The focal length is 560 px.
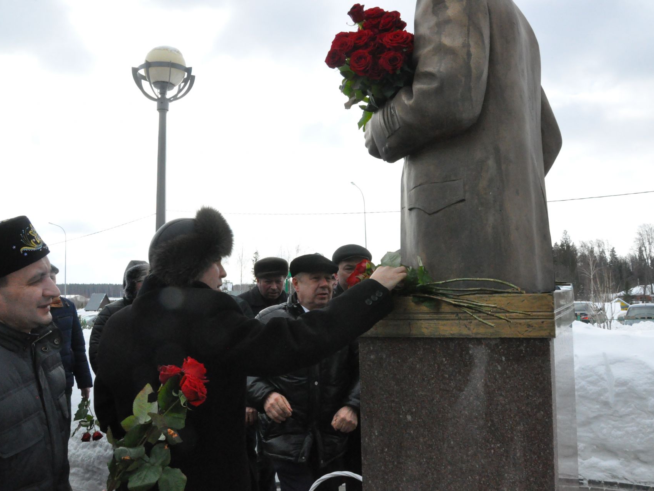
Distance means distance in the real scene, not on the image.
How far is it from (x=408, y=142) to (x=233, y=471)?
1.50 meters

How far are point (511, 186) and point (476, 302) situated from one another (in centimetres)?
53

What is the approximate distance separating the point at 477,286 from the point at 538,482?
0.75 metres

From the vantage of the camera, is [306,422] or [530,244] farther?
[306,422]

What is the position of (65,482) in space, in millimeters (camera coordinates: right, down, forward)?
(-903, 817, 1920)

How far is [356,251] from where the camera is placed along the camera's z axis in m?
4.57

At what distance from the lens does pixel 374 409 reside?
229 cm

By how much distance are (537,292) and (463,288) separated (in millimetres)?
342

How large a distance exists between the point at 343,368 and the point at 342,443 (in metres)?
0.43

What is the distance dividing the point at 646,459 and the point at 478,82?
14.7ft

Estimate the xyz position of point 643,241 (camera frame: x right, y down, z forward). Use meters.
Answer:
(41.29, -0.55, 72.26)

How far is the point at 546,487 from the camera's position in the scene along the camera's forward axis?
2018 mm

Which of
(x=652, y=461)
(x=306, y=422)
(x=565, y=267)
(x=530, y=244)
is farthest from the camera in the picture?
(x=565, y=267)

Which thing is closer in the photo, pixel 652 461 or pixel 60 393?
pixel 60 393

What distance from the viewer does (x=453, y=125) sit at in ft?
7.44

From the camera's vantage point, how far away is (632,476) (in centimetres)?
493

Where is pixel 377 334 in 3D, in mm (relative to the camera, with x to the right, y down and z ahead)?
(206, 360, 2255)

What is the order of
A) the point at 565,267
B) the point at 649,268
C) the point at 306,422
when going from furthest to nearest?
1. the point at 649,268
2. the point at 565,267
3. the point at 306,422

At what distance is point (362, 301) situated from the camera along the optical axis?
2.04 meters

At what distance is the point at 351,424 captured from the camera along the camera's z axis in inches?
123

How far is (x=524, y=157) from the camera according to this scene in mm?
2360

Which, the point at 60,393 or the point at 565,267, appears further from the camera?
the point at 565,267

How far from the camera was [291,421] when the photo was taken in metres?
3.24
